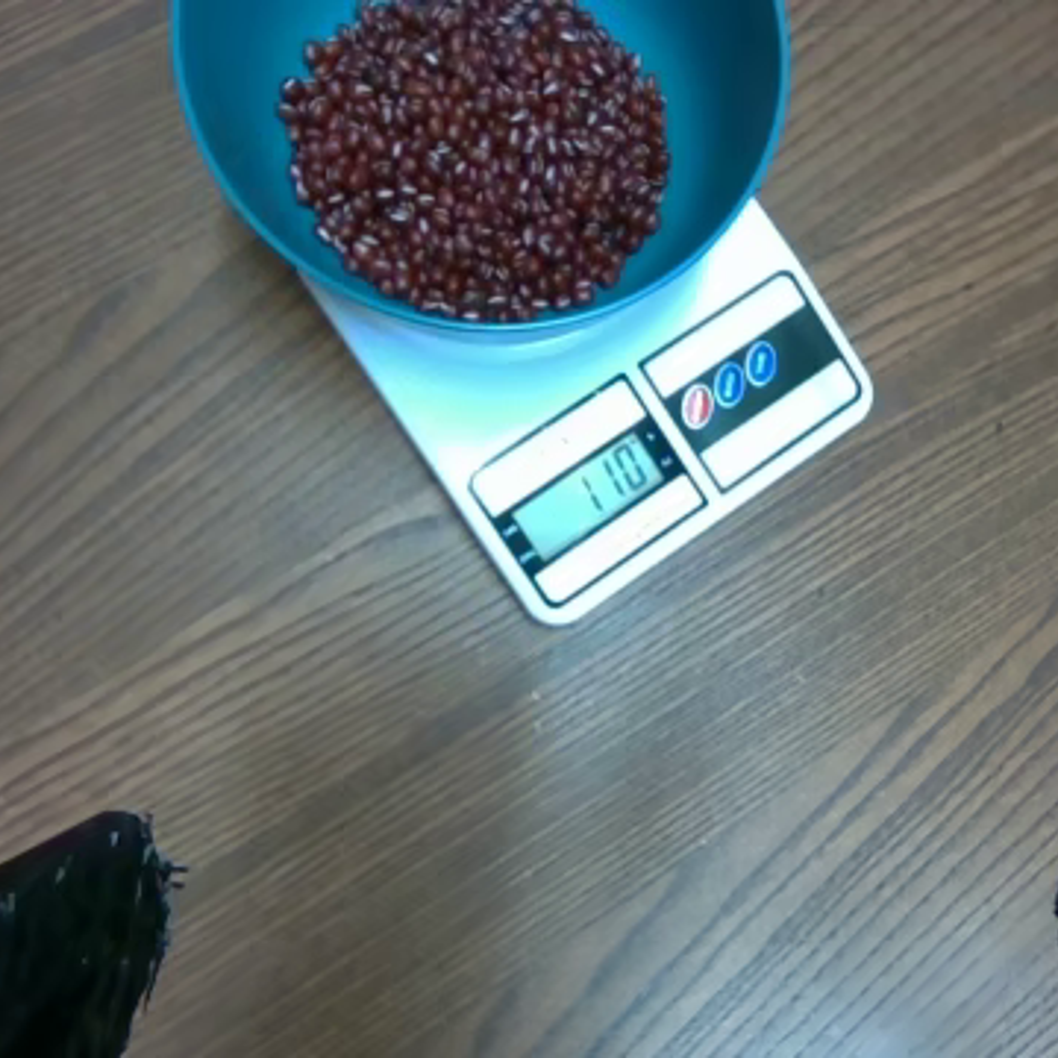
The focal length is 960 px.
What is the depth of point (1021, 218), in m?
0.388
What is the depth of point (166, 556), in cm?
32.9
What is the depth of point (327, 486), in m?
0.339
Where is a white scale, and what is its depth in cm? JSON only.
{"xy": [603, 430], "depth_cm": 33.4}
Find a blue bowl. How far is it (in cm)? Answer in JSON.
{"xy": [721, 104], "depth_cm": 30.3}
